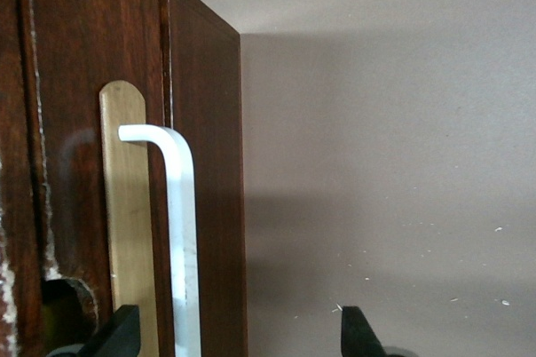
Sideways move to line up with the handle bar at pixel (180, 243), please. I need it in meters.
left by 0.026m
